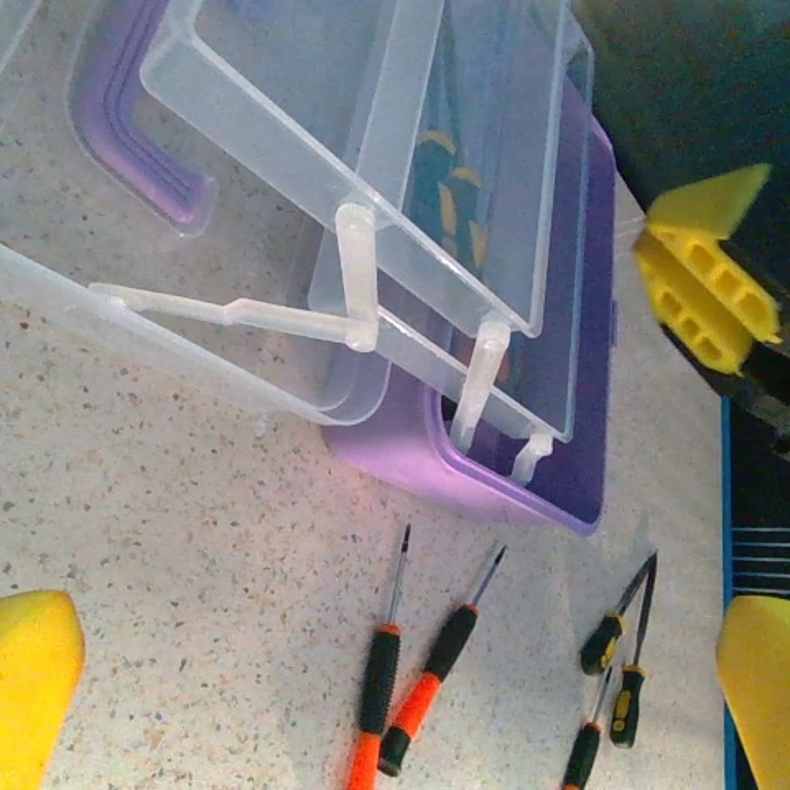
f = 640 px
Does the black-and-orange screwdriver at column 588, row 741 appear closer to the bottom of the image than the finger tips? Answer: yes
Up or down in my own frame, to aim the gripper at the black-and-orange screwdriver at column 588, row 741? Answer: down
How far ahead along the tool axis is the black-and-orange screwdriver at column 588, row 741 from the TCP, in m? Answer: about 0.21 m
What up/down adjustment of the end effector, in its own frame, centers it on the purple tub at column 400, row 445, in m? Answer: down 0.06 m
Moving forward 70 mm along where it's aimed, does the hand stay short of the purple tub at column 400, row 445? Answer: yes
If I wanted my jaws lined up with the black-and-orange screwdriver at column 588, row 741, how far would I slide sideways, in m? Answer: right 0.13 m
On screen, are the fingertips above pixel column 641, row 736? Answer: yes
